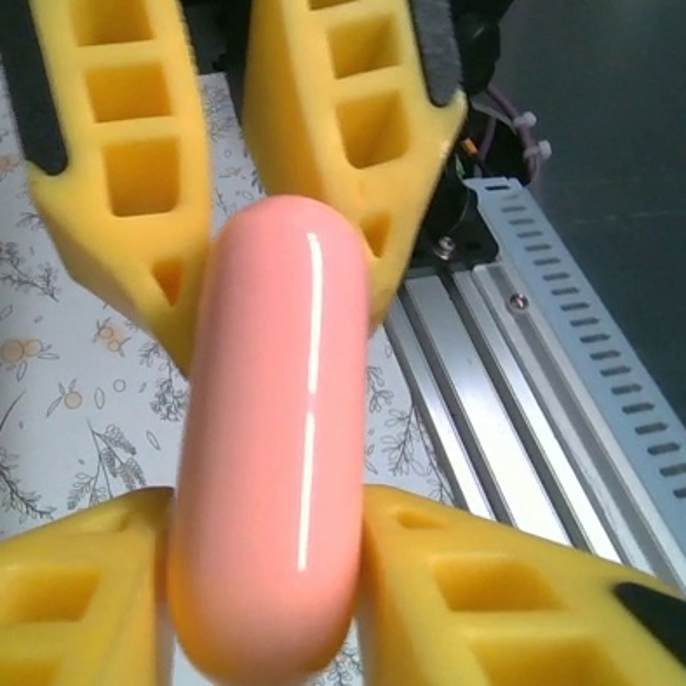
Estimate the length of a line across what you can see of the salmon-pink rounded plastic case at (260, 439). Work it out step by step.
True size ≈ 1.9 cm
Endpoints: (185, 436), (362, 445)
Size in pixels = √((362 - 185)² + (445 - 436)²) = 177 px
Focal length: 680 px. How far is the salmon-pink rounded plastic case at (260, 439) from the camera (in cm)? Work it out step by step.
Distance from the camera = focal length · true size / size in pixels = 680 · 1.9 / 177 = 7.3 cm
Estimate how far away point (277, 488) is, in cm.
6.8
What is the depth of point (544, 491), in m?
0.313
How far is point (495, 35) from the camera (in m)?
0.343
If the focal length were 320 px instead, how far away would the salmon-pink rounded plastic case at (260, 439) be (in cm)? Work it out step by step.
Distance from the camera = focal length · true size / size in pixels = 320 · 1.9 / 177 = 3.4 cm
